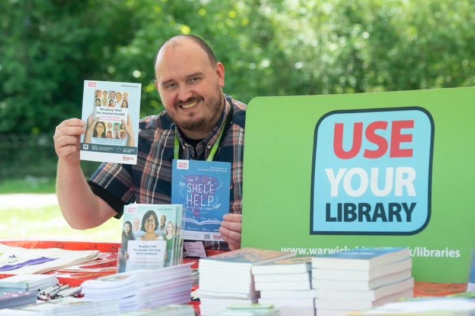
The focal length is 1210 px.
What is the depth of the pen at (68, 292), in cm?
276.7
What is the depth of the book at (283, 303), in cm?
253.2
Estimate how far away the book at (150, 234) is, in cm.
281.4
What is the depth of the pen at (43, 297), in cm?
273.8
